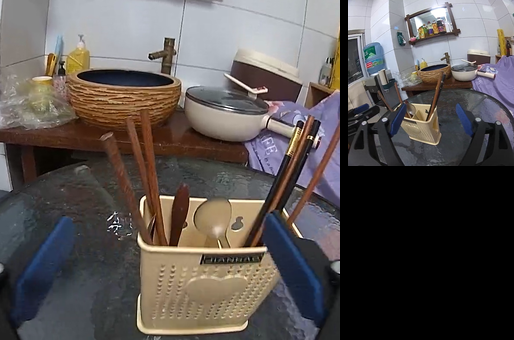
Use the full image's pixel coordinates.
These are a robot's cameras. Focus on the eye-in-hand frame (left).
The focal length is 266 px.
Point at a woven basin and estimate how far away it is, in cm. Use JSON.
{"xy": [124, 97], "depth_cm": 72.1}
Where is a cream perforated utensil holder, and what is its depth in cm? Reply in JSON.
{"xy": [204, 287], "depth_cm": 20.6}
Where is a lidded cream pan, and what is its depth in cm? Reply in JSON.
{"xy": [226, 114], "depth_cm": 75.0}
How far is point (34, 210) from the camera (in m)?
0.416
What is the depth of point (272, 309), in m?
0.283
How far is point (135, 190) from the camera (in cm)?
52.6
